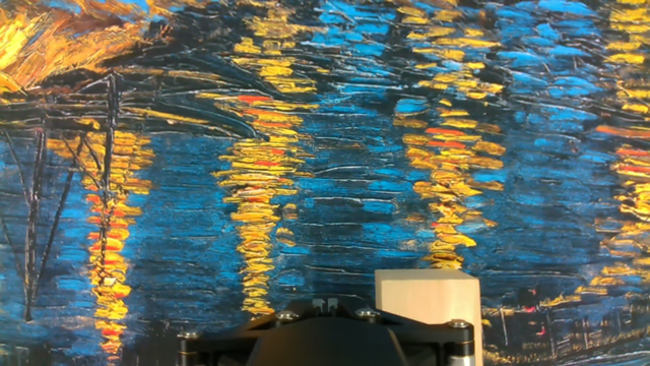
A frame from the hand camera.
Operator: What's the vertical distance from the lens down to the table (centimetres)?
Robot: around 34.3 centimetres
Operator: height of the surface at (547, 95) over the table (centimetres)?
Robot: around 0.0 centimetres
